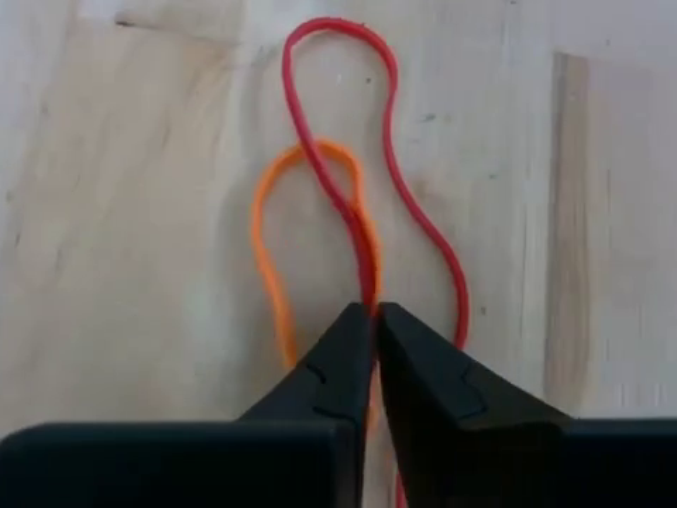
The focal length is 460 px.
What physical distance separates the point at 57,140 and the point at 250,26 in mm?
57

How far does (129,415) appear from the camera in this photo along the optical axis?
0.341ft

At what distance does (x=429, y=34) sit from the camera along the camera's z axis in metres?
0.126

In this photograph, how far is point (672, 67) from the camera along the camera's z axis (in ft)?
0.428

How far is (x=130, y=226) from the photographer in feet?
0.364

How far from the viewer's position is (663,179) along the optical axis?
0.408 ft

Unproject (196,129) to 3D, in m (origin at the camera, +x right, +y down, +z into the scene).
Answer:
(-0.036, -0.032, 0.116)

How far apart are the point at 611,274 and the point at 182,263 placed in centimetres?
10.9

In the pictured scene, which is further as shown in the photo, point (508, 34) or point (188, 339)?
point (508, 34)

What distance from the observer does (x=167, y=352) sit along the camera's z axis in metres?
0.107

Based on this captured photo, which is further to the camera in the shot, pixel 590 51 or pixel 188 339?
pixel 590 51

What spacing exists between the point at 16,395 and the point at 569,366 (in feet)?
0.427

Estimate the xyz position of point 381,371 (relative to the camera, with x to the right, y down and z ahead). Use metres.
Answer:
(0.010, 0.026, 0.103)

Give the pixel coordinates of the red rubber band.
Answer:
[421,222]

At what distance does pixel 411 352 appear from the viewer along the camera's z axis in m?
0.080

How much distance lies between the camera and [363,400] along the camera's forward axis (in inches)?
2.65

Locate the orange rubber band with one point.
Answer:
(267,242)

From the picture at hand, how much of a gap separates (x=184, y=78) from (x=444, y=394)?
10.1cm
